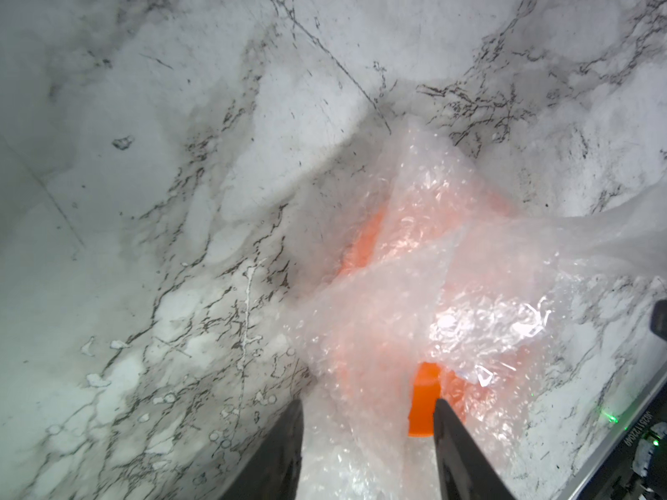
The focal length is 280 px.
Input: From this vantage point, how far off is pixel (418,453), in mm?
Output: approximately 179 mm
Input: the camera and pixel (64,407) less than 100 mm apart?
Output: nope
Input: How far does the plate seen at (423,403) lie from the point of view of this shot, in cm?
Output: approximately 15.5 cm
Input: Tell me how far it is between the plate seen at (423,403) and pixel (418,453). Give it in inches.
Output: approximately 2.0 in
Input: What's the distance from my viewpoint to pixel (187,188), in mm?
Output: approximately 144 mm
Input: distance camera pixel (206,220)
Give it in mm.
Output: approximately 148 mm
